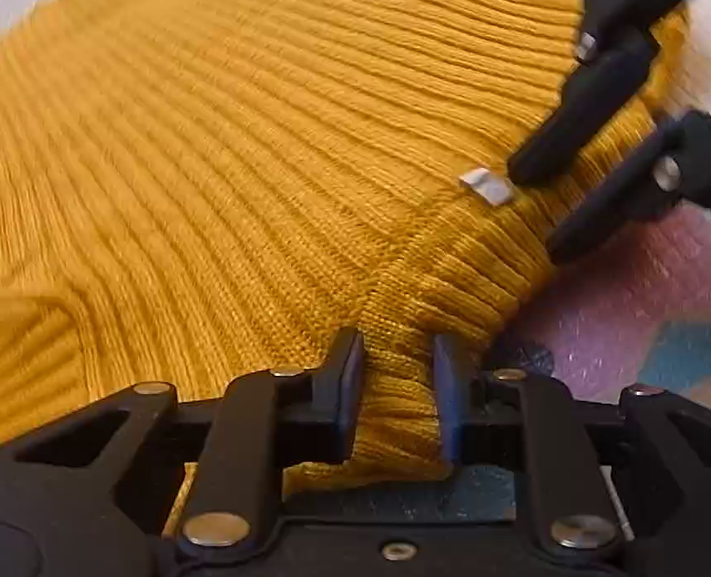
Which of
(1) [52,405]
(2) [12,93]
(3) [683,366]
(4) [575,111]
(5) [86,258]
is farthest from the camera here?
(2) [12,93]

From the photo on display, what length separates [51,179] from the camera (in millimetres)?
243

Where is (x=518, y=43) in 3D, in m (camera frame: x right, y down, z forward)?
(0.060, -0.089, 0.209)

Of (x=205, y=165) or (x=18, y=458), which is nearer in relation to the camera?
(x=18, y=458)

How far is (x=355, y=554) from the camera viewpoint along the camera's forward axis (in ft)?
0.202

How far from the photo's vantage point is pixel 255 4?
278 mm

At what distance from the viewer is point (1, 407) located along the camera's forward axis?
185 mm

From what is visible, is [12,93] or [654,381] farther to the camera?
[12,93]

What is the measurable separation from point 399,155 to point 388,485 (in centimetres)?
10.1

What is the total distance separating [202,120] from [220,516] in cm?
20.0

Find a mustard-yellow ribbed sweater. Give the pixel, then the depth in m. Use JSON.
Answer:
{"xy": [230, 101], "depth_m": 0.239}

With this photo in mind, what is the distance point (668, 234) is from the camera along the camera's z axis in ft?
0.596

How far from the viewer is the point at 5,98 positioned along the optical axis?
0.297 m

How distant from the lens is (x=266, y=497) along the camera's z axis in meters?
0.071

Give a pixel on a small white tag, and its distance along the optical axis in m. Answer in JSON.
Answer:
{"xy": [486, 187], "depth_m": 0.171}

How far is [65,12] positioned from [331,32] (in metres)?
0.208

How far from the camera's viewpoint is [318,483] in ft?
0.516

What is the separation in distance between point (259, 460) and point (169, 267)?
13.0cm

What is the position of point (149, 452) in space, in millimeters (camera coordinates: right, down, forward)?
(-31, 25, 87)
